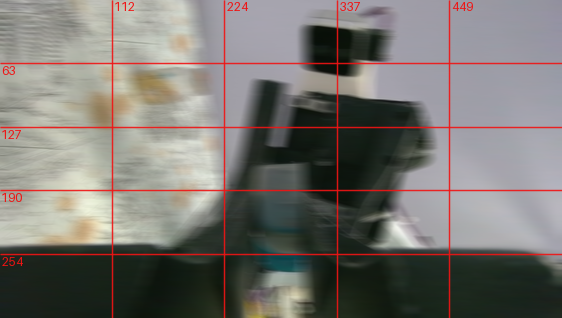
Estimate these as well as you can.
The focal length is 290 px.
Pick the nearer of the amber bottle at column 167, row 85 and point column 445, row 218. amber bottle at column 167, row 85
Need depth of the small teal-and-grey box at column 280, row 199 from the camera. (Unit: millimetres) 127
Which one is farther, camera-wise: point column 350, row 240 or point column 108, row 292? point column 350, row 240
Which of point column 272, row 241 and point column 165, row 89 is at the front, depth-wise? point column 272, row 241
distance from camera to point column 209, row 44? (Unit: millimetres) 705
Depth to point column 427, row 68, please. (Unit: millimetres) 660
